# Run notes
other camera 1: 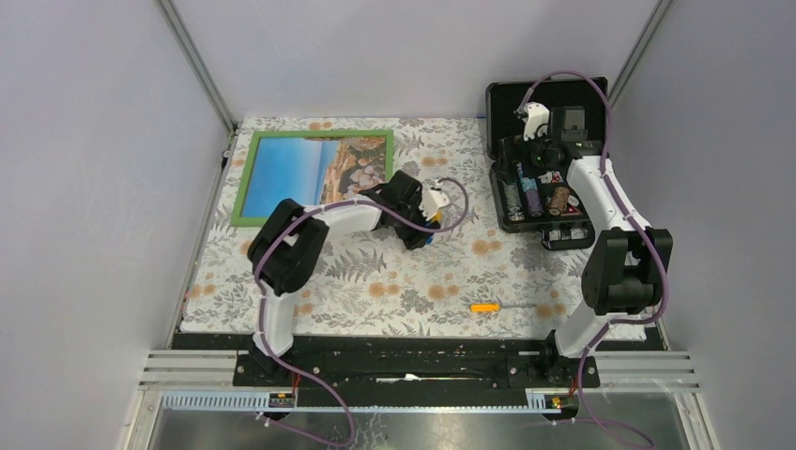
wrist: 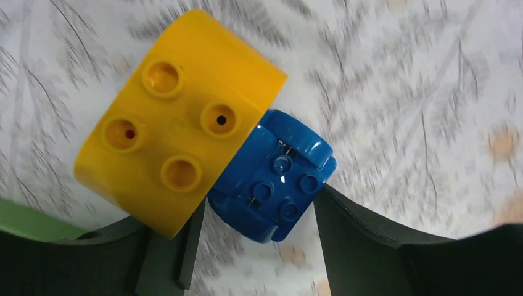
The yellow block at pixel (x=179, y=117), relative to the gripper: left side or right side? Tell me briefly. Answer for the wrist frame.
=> For alignment with the yellow block at pixel (x=179, y=117), the direction of travel is left.
